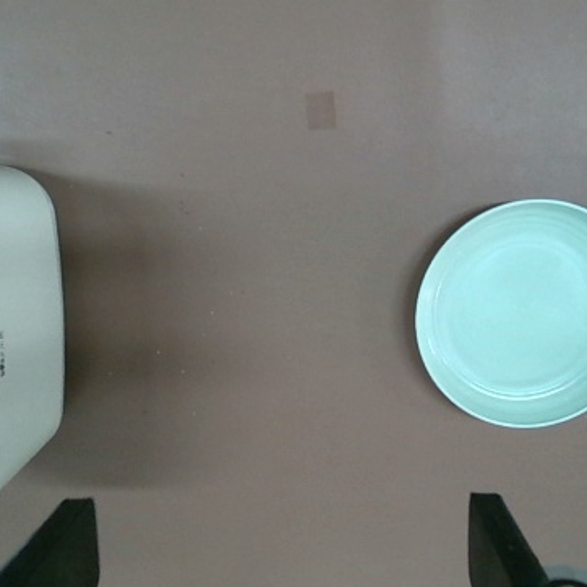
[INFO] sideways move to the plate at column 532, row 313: 188 mm to the right
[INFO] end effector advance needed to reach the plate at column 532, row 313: 380 mm
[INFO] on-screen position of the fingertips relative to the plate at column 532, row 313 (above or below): below
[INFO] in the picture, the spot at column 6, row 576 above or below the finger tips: below
